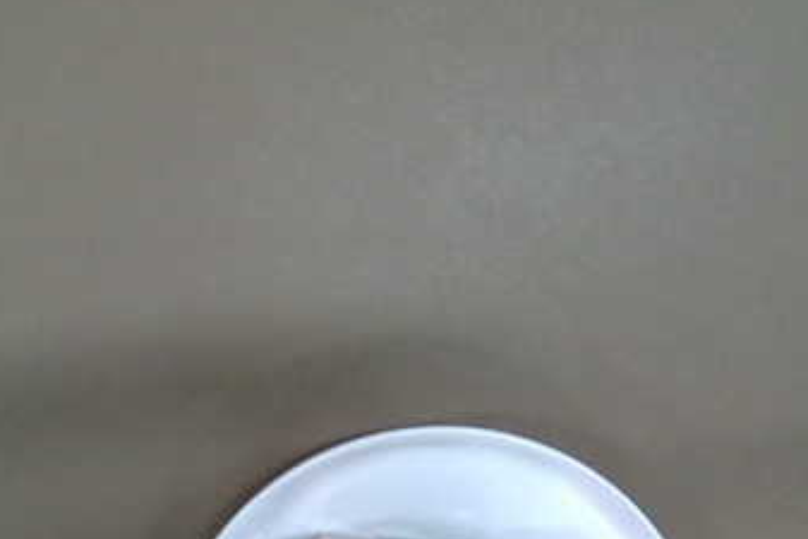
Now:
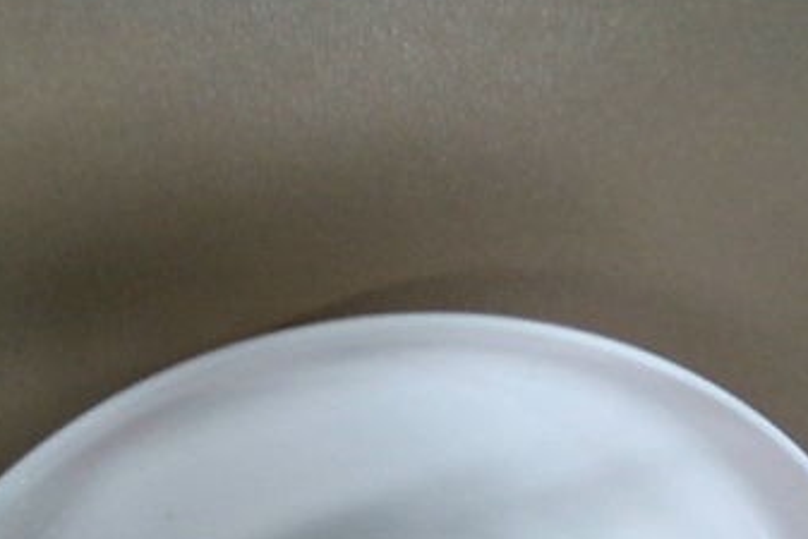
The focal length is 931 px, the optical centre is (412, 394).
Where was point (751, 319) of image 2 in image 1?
[624, 444]
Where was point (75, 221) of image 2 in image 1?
[316, 367]
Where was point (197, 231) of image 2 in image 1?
[369, 377]
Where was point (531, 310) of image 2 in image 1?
[517, 428]
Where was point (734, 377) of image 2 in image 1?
[615, 472]
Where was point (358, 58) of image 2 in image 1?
[449, 309]
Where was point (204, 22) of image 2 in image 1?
[385, 289]
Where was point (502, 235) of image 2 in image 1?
[506, 392]
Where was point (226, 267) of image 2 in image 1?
[379, 394]
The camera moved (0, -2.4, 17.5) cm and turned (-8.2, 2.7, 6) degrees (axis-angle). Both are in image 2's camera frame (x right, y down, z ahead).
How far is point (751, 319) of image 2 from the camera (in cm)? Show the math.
In image 1: (624, 444)
Lens distortion: small
Without the rotation = (624, 444) rotated by (8.2, -2.7, -6) degrees = (576, 291)
Shift in x = 576 - 751 = -175 px
Pixels from centre = 576 - 412 = 164 px
Depth = (focal length * move right - pixels from centre * move ahead) / shift = (931 * 0 - 164 * 17.5) / (-175) = (0 - 2870) / (-175) = -2870 / (-175) = 16.4 cm
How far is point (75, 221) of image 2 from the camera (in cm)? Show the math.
In image 1: (316, 367)
Lens distortion: small
Without the rotation = (316, 367) rotated by (8.2, -2.7, -6) degrees = (260, 245)
Shift in x = 260 - 75 = 185 px
Pixels from centre = 260 - 412 = -152 px
Depth = (focal length * move right - pixels from centre * move ahead) / shift = (931 * 0 - (-152) * 17.5) / 185 = (0 - (-2660)) / 185 = 2660 / 185 = 14.4 cm
